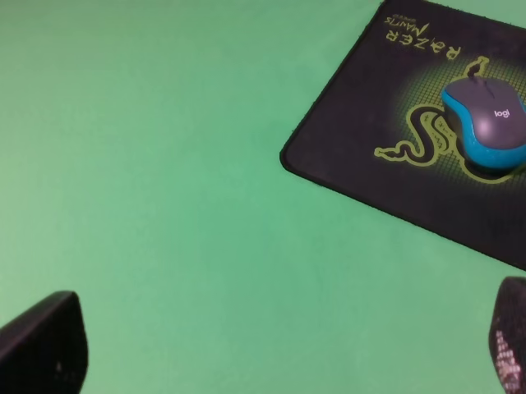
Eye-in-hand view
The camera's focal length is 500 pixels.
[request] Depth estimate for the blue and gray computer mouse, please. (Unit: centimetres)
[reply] Somewhere near 39.2 cm.
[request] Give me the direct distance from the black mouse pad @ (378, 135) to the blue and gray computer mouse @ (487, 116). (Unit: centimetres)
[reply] Roughly 8.7 cm.
